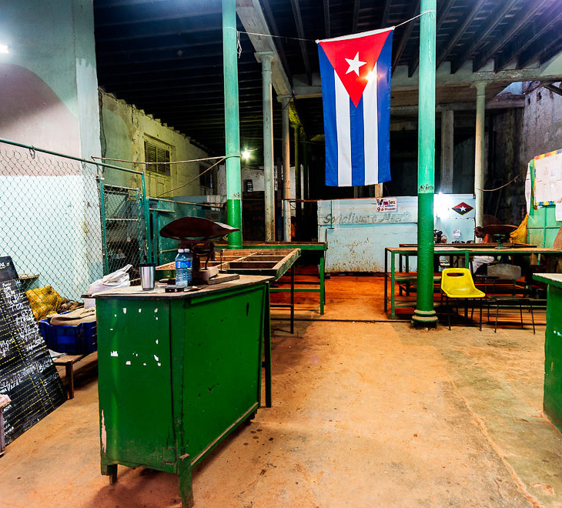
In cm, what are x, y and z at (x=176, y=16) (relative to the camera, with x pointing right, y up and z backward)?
(-223, 507, -761)

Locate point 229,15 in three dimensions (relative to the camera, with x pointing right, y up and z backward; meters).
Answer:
(-0.89, 4.10, -6.13)

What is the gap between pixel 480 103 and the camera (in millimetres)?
10847

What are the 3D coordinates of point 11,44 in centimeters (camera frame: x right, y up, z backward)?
(-450, 351, -596)

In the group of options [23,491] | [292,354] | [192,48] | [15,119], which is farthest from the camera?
[192,48]

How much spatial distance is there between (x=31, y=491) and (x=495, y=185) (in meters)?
16.8

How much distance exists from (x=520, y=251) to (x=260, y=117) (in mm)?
11057

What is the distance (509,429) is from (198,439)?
7.91 feet

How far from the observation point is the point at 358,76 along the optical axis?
5.45 meters

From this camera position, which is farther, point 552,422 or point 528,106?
point 528,106

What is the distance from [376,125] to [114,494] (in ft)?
17.6

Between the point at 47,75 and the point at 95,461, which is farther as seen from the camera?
the point at 47,75

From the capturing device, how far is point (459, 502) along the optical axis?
2050 millimetres

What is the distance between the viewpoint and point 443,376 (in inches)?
151

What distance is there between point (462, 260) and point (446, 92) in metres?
6.46

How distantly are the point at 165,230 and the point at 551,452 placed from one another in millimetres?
3208

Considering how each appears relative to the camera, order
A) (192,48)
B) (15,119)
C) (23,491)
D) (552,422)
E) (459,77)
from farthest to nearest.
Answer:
(459,77), (192,48), (15,119), (552,422), (23,491)

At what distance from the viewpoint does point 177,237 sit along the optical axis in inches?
105

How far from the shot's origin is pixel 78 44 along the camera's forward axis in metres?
6.10

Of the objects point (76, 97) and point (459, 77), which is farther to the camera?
point (459, 77)

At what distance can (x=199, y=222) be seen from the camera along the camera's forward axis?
262 centimetres

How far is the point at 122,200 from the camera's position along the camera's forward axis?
7770 mm

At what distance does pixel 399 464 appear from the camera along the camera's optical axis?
94.7 inches
